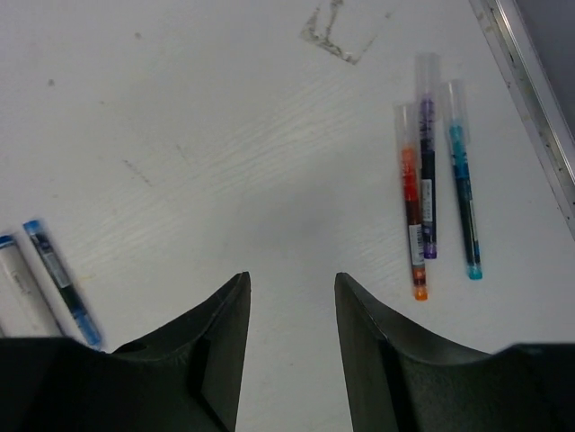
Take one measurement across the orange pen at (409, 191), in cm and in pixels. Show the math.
Real size ~ 14.2 cm
Opposite edges: (405, 105), (416, 299)
Apparent size = sqrt((416 - 405)**2 + (299 - 105)**2) = 194 px
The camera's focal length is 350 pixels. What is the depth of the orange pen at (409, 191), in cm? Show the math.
Depth = focal length * real size / apparent size = 350 * 14.2 / 194 = 25.6 cm
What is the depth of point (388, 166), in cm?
25.5
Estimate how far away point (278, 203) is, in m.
0.264
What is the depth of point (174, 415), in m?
0.059
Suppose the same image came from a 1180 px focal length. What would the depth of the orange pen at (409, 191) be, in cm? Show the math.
Depth = focal length * real size / apparent size = 1180 * 14.2 / 194 = 86.4 cm
